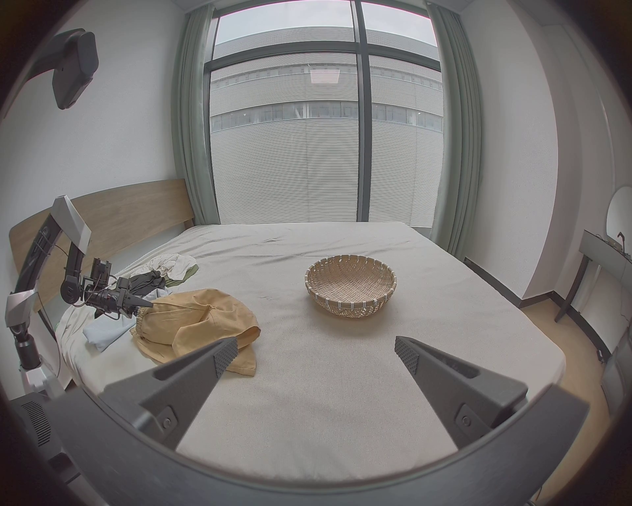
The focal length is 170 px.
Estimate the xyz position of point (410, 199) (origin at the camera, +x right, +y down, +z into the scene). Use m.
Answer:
(0.841, -0.479, 1.347)

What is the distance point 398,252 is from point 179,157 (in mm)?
1907

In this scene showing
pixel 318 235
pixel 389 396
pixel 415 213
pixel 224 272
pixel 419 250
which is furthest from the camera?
pixel 415 213

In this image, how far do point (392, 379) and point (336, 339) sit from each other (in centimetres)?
15.4

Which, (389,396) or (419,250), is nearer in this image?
(389,396)

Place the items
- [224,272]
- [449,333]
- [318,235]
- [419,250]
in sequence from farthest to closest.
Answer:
[318,235]
[419,250]
[224,272]
[449,333]

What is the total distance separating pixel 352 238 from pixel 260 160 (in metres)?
1.056

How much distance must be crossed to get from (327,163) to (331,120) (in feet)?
1.249

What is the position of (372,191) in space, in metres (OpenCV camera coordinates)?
(0.480, -0.523, 1.346)

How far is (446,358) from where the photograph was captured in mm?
56

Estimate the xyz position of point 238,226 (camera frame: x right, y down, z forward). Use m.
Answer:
(-0.644, -0.223, 1.345)

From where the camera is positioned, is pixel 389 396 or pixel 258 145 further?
pixel 258 145

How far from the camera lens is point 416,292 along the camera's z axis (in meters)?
0.517

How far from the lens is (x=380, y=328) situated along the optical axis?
0.394 meters

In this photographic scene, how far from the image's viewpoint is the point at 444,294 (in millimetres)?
491

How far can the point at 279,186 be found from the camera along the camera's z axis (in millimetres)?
1431

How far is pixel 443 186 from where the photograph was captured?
1.182 metres

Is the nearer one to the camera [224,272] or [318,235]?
[224,272]

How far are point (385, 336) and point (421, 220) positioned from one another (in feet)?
4.654

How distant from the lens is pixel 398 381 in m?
0.263

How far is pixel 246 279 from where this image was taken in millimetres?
630

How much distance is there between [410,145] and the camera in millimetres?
1163

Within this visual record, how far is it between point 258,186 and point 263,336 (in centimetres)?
137.0
